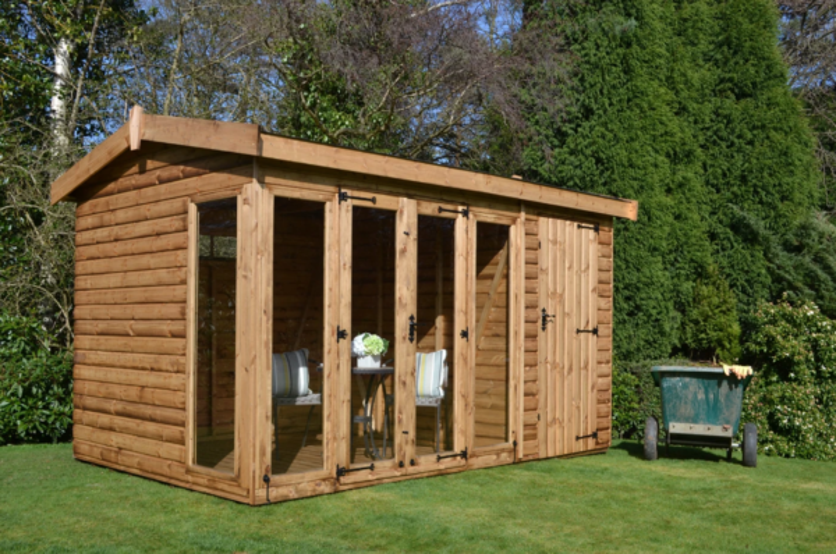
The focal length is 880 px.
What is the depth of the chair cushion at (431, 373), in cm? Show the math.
Endpoints: (432, 351), (432, 397)
Actual size ≈ 36.5 cm
Size in the image = 397 - 351 = 46 px
Depth = focal length · actual size / size in the image = 880 · 36.5 / 46 = 698.3 cm
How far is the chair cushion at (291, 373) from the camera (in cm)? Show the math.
Endpoints: (291, 351), (291, 397)
Actual size ≈ 36.0 cm
Size in the image = 397 - 351 = 46 px
Depth = focal length · actual size / size in the image = 880 · 36.0 / 46 = 688.7 cm
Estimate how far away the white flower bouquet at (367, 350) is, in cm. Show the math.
Endpoints: (351, 347), (388, 347)
Actual size ≈ 28.7 cm
Size in the image = 388 - 351 = 37 px
Depth = focal length · actual size / size in the image = 880 · 28.7 / 37 = 682.6 cm
